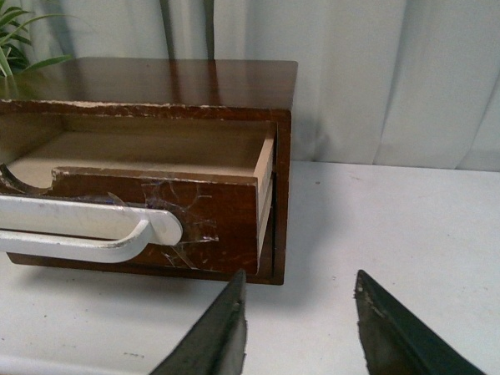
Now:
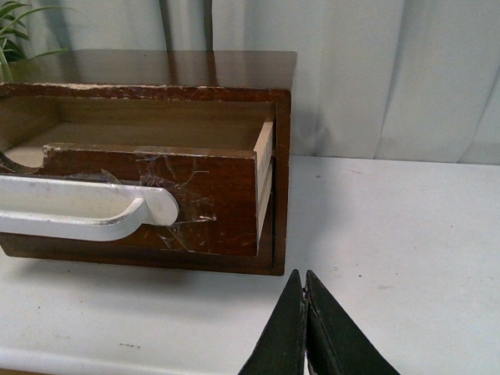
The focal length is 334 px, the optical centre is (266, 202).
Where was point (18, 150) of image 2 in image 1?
[24, 162]
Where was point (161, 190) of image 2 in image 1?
[166, 212]
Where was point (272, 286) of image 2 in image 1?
[272, 296]
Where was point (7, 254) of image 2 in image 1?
[13, 261]
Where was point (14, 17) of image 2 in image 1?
[19, 24]
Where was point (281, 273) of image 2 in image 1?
[281, 282]
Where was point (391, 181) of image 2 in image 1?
[390, 188]
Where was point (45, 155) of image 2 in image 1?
[54, 178]
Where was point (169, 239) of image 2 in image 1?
[173, 257]
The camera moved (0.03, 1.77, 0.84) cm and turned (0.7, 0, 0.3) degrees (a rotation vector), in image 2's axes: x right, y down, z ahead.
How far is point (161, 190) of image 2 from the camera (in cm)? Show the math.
In image 1: (166, 212)
Lens distortion: small
Corrected for the turn = (166, 212) rotated by (-0.7, 0, -0.3) degrees = (166, 217)
Parallax in y = 217 - 190 = 27 px
Pixels from centre = 217 - 202 = 15 px
Depth = (focal length * move down - pixels from centre * move ahead) / parallax = (334 * 1.77 - 15 * 0.84) / 27 = (591.18 - 12.6) / 27 = 578.58 / 27 = 21.4 cm
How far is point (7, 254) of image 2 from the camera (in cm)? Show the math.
In image 1: (13, 261)
Lens distortion: small
Corrected for the turn = (13, 261) rotated by (-0.7, 0, -0.3) degrees = (13, 267)
Parallax in y = 267 - 254 = 13 px
Pixels from centre = 267 - 202 = 65 px
Depth = (focal length * move down - pixels from centre * move ahead) / parallax = (334 * 1.77 - 65 * 0.84) / 13 = (591.18 - 54.6) / 13 = 536.58 / 13 = 41.3 cm
